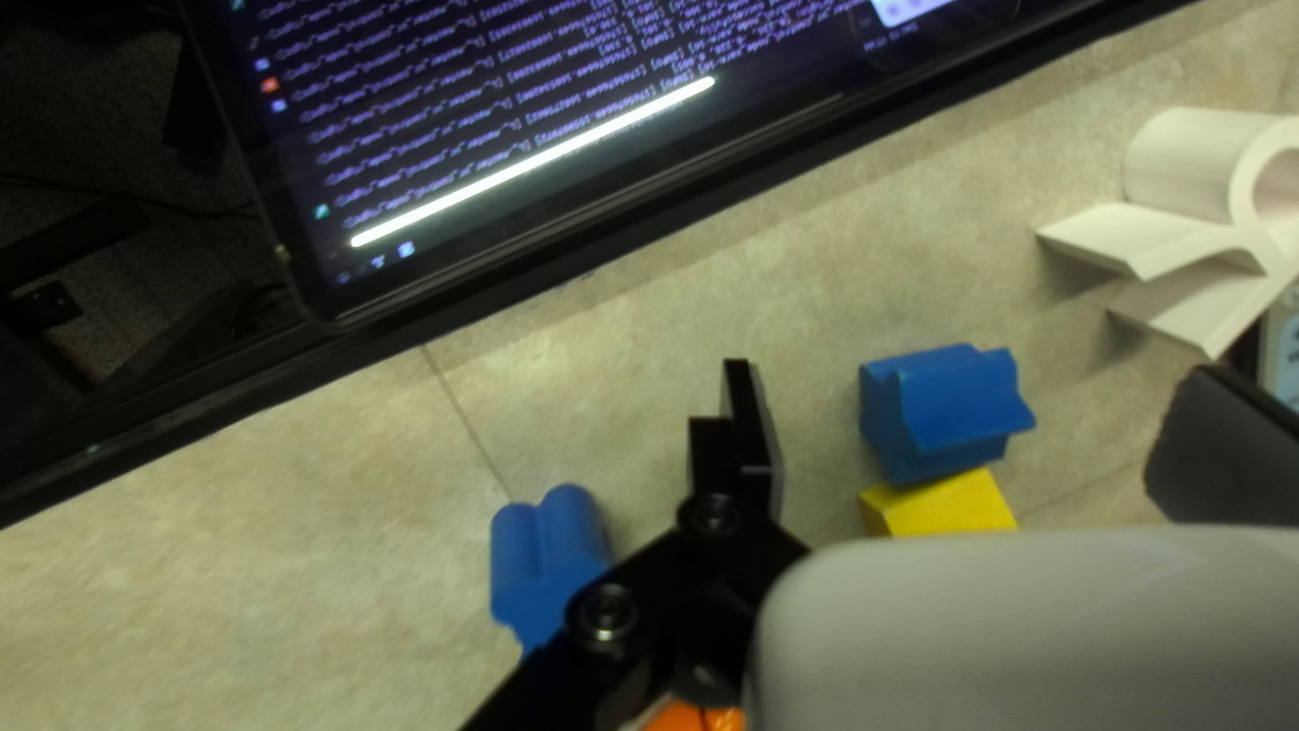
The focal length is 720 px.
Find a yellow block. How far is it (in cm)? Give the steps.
Position in the image: (937, 507)
Edges: (860, 506), (1003, 498)
Size in the image = √((1003 - 860)² + (506 - 498)²) = 143 px
Physical size ≈ 4.8 cm
Depth = focal length × physical size / size in the image = 720 × 4.8 / 143 = 24.2 cm
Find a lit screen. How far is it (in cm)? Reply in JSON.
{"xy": [542, 135], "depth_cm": 19.6}
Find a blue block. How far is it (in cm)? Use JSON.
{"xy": [941, 405], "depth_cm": 22.8}
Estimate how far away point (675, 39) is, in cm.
19.8
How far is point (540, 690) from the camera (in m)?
0.090
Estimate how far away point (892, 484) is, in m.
0.269
